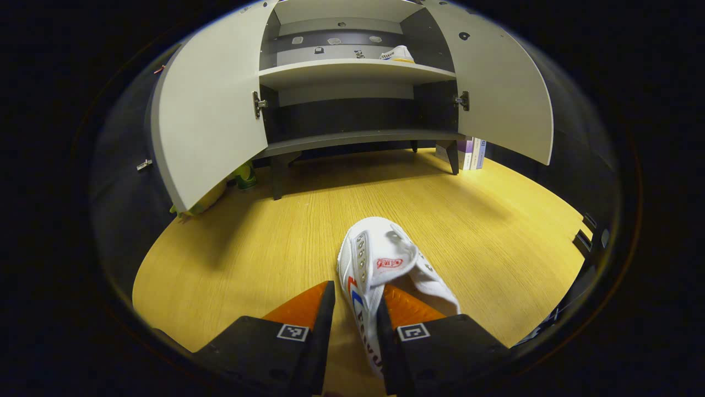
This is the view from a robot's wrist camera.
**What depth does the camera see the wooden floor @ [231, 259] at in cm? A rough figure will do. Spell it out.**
Twenty-two centimetres.

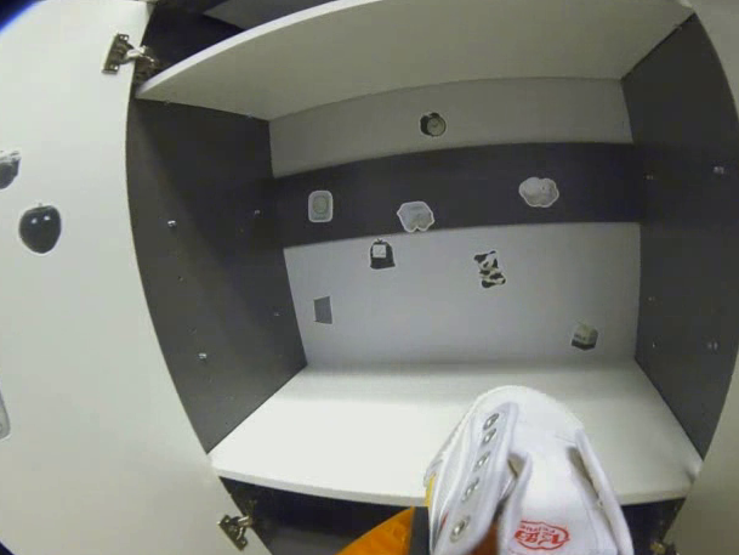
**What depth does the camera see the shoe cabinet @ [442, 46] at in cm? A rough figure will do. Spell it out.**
Thirty-four centimetres.

